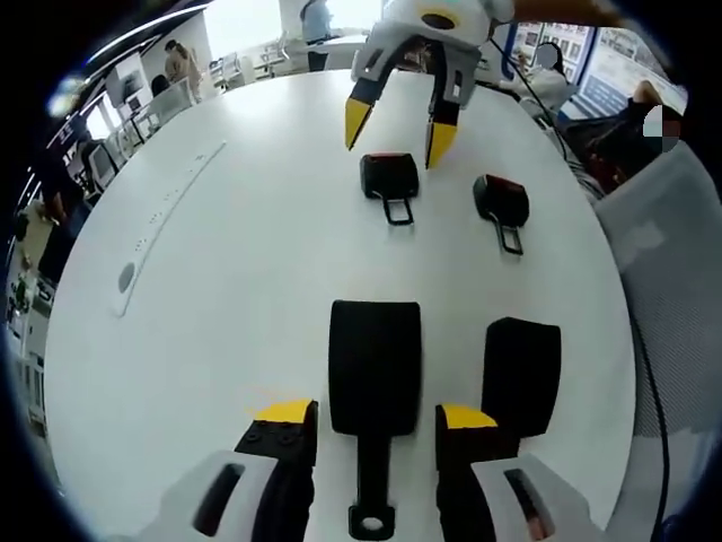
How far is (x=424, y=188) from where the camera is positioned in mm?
208

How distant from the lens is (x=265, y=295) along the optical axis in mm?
161

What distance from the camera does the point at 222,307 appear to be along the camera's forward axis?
0.16 meters

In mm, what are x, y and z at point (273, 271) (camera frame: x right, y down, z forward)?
(-74, -14, 169)

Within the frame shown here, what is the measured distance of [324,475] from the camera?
11.3 centimetres

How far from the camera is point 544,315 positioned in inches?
6.15

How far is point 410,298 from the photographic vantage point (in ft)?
0.53

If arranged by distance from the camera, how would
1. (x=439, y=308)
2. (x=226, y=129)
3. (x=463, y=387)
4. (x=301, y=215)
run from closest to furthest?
(x=463, y=387)
(x=439, y=308)
(x=301, y=215)
(x=226, y=129)

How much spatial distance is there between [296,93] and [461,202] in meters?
0.41

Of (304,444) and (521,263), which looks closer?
(304,444)

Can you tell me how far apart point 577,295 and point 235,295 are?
298 millimetres

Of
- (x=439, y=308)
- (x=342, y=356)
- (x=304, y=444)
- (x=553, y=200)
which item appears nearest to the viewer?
(x=304, y=444)

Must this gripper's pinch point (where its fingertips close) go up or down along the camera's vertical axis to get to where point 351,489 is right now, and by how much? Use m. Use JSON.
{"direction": "down", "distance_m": 0.064}

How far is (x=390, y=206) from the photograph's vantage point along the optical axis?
196 millimetres

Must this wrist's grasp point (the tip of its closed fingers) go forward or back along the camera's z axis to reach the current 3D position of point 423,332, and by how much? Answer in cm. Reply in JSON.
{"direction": "forward", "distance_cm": 3.6}

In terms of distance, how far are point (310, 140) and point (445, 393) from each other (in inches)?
11.67

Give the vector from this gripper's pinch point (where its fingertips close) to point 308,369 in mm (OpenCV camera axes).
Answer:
(-43, -8, 25)

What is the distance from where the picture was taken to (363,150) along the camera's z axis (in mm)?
233

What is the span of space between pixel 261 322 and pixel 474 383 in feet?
0.49

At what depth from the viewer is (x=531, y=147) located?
0.877 feet

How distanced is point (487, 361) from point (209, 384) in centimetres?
18.8

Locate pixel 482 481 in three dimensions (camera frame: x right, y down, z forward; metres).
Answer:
(0.032, 0.055, 0.046)

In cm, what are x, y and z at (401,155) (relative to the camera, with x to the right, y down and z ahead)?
(2.7, -12.1, 19.1)

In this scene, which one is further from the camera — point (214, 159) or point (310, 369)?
point (214, 159)

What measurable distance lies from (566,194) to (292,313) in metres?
0.35

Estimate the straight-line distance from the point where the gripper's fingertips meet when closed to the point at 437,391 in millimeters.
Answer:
43

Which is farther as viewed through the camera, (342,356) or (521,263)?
(521,263)
